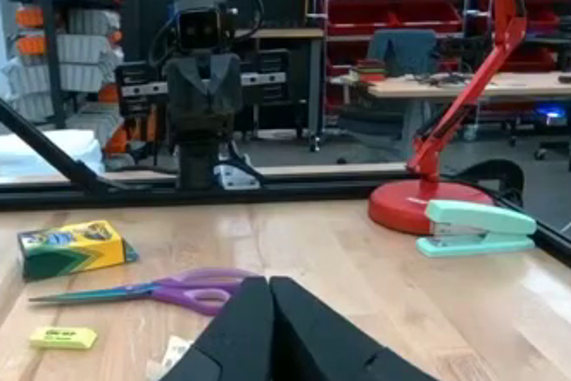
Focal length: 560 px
Q1. Select right or left: which way should the purple scissors move to be centred horizontally in this photo?
A) right
B) left
A1. A) right

Q2. When the purple scissors is moved to the small yellow eraser, does it go right or left in the photo?
A) right
B) left
A2. B) left

Q3. Take the small yellow eraser as the reference point: in the frame, is the yellow-green crayon box at pixel (73, 249) up or down from it?
A) down
B) up
A3. B) up

Q4. Find the purple scissors in the image. Is the yellow-green crayon box at pixel (73, 249) to the right or left of it?
A) right
B) left
A4. B) left

